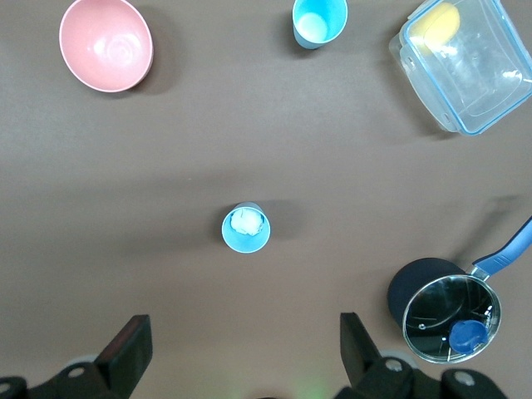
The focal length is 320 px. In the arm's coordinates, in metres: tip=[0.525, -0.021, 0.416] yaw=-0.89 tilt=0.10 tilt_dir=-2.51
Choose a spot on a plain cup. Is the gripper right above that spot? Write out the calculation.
Plain cup: pixel (241, 243)
Spot straight below the gripper: (260, 184)
Gap right in the image ≈ -0.032 m
Gap up in the image ≈ -0.091 m
Image right, in the arm's axes = (cos(yaw), sin(yaw)) = (cos(-0.89), sin(-0.89)) = (0.629, -0.777)
Image up, in the arm's axes = (-sin(yaw), cos(yaw)) = (0.777, 0.629)
Move = gap right * image right + gap up * image up = -0.032 * (0.629, -0.777) + (-0.091) * (0.777, 0.629) = (-0.091, -0.032) m
New position = tip + move = (0.525, -0.021) + (-0.091, -0.032) = (0.434, -0.053) m
Length of the move = sqrt((-0.091)^2 + (-0.032)^2) = 0.096 m
Lined up (within 0.02 m)? 0.096 >= 0.02, so no
